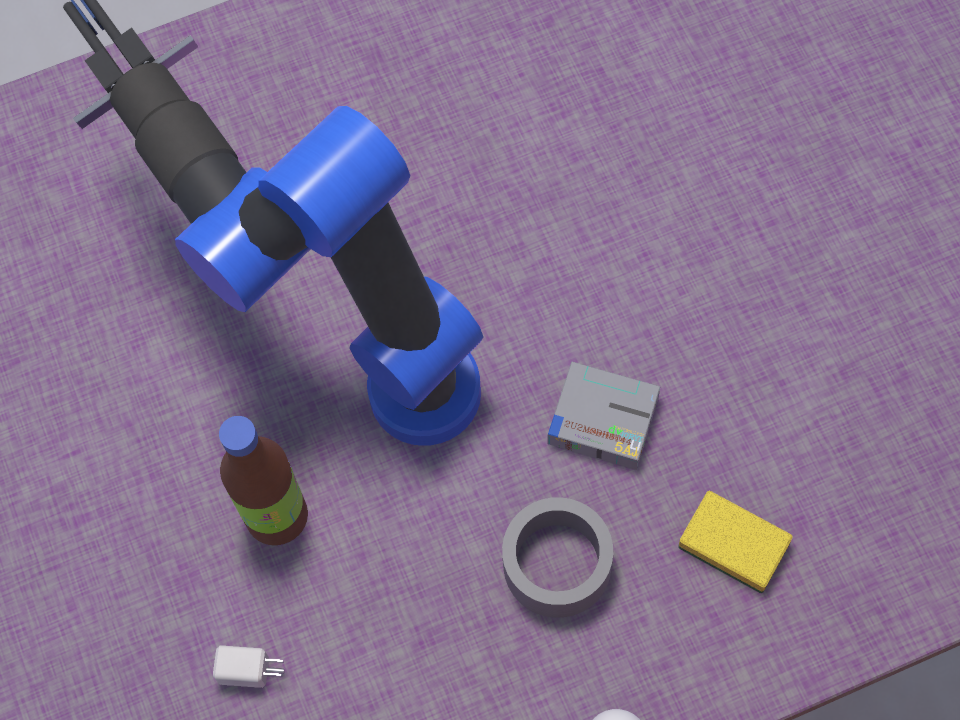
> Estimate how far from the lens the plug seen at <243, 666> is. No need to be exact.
Approx. 1.6 meters.
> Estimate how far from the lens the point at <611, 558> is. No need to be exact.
Approx. 1.6 meters.
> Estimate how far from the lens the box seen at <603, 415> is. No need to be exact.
Approx. 1.7 meters.
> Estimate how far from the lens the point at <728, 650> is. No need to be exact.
Approx. 1.6 meters.
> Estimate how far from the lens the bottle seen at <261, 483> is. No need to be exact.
Approx. 1.5 meters.
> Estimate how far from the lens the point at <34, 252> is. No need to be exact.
Approx. 1.8 meters.
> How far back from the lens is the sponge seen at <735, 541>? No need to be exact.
Approx. 1.6 meters.
